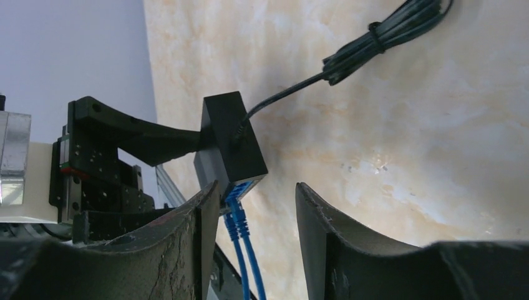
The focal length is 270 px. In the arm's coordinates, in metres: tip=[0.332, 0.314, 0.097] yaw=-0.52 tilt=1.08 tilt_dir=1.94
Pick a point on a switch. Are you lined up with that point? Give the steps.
Switch: at (228, 144)
Spot straight below the gripper: (351, 162)
Offset right in the picture ≈ -0.047 m
Offset up in the picture ≈ 0.013 m
Picture right, in the arm's axes = (cos(yaw), sin(yaw)) = (cos(-0.52), sin(-0.52)) = (0.868, -0.497)
Picture up, in the arm's axes = (-sin(yaw), cos(yaw)) = (0.497, 0.868)
Move = offset right × picture right + offset up × picture up = -0.047 × (0.868, -0.497) + 0.013 × (0.497, 0.868) = (-0.034, 0.035) m
Goal = tip + move = (0.332, 0.314) + (-0.034, 0.035) = (0.298, 0.349) m
Length of the move = √((-0.034)² + 0.035²) = 0.049 m
Lined up (within 0.02 m)? 0.049 ≥ 0.02, so no
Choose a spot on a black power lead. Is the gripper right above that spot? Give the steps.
Black power lead: at (374, 31)
Spot straight below the gripper: (351, 162)
Offset right in the picture ≈ 0.025 m
Offset up in the picture ≈ 0.083 m
Picture right, in the arm's axes = (cos(yaw), sin(yaw)) = (cos(-0.52), sin(-0.52)) = (0.868, -0.497)
Picture up, in the arm's axes = (-sin(yaw), cos(yaw)) = (0.497, 0.868)
Move = offset right × picture right + offset up × picture up = 0.025 × (0.868, -0.497) + 0.083 × (0.497, 0.868) = (0.063, 0.060) m
Goal = tip + move = (0.332, 0.314) + (0.063, 0.060) = (0.395, 0.374) m
Length of the move = √(0.063² + 0.060²) = 0.087 m
Lined up (within 0.02 m)? 0.087 ≥ 0.02, so no
